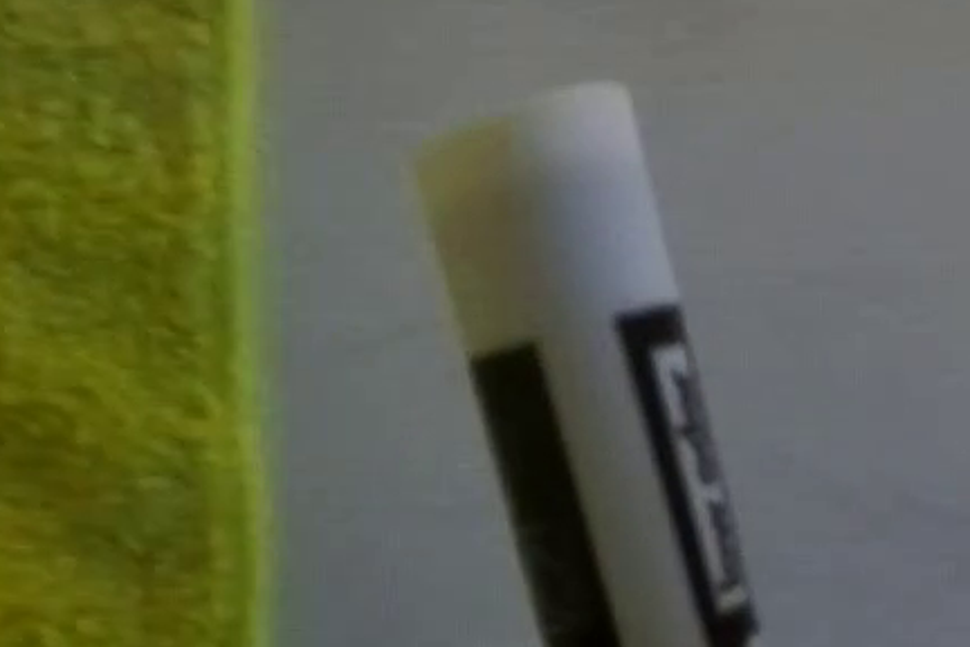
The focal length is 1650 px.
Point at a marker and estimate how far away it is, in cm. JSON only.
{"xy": [537, 189], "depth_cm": 13.0}
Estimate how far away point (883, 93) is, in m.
0.197
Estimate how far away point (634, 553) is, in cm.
13.2
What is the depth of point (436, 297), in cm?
19.3
